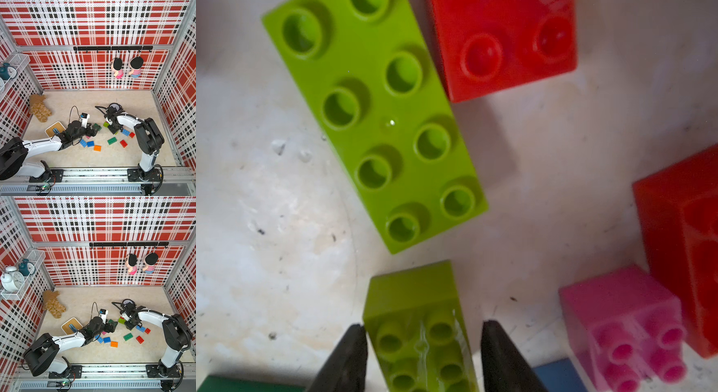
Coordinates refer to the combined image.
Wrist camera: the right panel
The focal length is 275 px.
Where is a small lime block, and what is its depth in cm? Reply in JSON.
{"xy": [423, 356], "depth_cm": 9.1}
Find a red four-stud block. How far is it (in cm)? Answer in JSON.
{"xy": [499, 23], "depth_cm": 6.2}
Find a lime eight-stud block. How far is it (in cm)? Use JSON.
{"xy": [377, 107], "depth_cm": 6.7}
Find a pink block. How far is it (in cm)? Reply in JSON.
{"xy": [624, 327], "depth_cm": 9.2}
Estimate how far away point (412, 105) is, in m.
0.067
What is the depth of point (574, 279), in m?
0.109
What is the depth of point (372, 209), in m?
0.074
